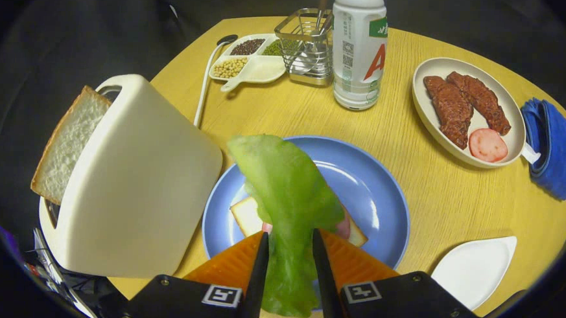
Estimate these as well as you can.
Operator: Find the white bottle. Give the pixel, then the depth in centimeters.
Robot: (359, 43), 16 centimeters
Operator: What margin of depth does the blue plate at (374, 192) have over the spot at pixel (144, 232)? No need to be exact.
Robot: 4 centimeters
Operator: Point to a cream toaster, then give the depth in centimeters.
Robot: (137, 186), 15 centimeters
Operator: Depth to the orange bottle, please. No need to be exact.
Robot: not in view
